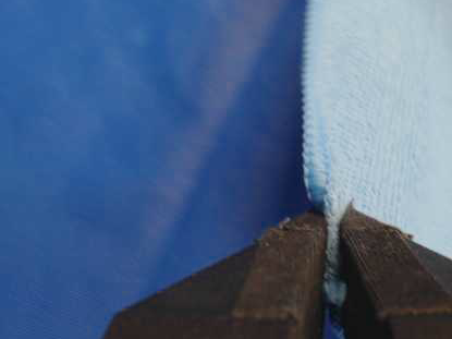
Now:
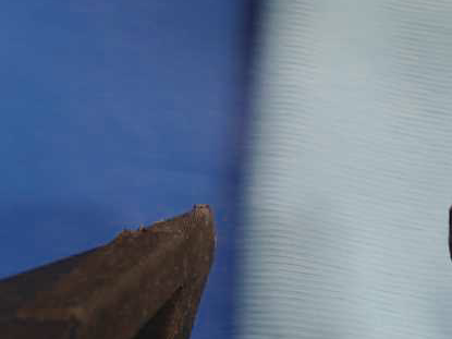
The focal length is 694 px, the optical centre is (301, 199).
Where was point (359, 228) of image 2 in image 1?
out of view
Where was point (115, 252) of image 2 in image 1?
on the gripper
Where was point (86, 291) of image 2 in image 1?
on the gripper
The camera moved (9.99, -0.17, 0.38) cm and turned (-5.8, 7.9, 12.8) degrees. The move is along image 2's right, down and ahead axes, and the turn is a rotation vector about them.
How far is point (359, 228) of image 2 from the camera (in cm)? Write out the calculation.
Match in image 1: out of view, so can't triangulate
Depth ≈ 20.8 cm
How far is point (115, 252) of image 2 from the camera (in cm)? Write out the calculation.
Match in image 1: it moves with the camera, so can't triangulate
Depth ≈ 11.1 cm
